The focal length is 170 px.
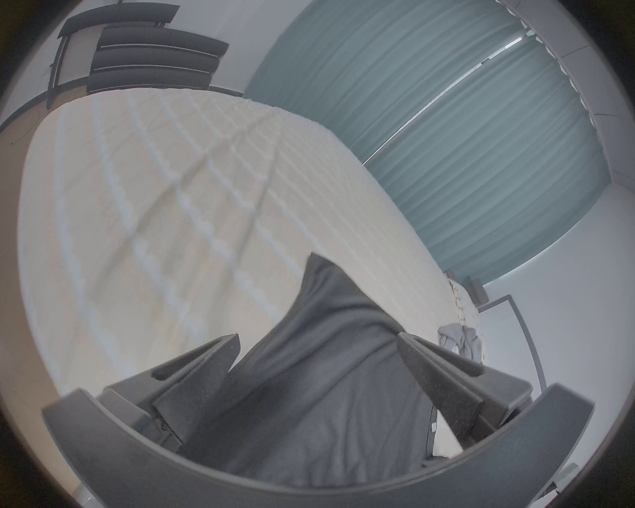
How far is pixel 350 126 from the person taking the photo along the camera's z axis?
126.0 centimetres

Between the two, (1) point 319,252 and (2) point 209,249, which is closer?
(2) point 209,249

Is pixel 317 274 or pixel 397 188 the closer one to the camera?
pixel 317 274

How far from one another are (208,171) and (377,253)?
433 millimetres

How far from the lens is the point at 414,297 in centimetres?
50.4

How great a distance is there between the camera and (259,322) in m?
0.18

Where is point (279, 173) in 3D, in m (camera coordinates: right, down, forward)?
(-0.081, -0.172, 0.344)

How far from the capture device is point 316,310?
222 millimetres

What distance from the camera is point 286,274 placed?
0.23 metres

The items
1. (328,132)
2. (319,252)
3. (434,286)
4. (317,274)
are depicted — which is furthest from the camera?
(328,132)

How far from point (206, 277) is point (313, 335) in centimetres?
14.2

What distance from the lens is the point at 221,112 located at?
31.9 cm

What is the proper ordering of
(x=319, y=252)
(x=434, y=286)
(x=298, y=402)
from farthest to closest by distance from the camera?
(x=434, y=286), (x=319, y=252), (x=298, y=402)

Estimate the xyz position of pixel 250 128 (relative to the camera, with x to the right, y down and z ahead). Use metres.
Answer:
(-0.171, -0.324, 0.367)

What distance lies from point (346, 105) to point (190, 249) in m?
1.68

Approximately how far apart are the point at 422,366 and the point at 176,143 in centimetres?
38.8

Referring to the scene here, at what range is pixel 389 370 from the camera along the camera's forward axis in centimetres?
25.8

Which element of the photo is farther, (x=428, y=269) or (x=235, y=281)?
(x=428, y=269)

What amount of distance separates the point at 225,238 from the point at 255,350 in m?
0.13

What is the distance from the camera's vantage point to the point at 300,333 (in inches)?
7.59

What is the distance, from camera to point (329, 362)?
19.6 centimetres

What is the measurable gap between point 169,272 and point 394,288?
463 mm

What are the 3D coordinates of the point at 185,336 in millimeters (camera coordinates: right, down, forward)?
(-117, 74, 121)
